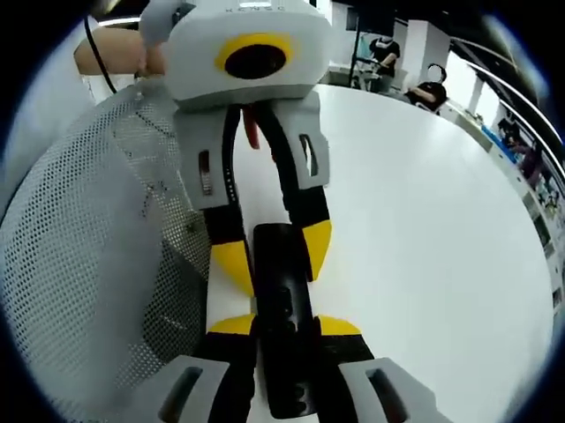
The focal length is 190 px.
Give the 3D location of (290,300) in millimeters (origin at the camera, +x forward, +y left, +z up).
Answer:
(119, -5, -50)

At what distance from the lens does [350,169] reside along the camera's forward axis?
0.737 feet

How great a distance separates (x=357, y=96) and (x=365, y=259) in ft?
1.975

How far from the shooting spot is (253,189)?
0.660 ft

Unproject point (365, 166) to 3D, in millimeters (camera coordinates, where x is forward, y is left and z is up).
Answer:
(230, -112, 83)

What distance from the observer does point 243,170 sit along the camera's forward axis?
0.221 meters

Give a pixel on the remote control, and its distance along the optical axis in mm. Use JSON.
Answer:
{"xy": [281, 308], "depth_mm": 115}

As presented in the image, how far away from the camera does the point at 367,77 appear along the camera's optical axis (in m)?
1.343

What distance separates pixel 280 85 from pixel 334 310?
154 mm

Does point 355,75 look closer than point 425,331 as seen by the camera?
No

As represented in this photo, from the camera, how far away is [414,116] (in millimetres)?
438

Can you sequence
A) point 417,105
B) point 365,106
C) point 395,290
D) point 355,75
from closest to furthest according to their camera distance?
point 395,290 < point 365,106 < point 417,105 < point 355,75

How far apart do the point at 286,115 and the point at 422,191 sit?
0.224 meters

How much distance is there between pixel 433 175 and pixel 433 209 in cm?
9.8

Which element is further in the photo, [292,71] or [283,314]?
[283,314]

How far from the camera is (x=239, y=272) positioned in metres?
0.120

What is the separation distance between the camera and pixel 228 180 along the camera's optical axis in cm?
10.9

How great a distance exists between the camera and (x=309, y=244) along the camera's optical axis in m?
0.126
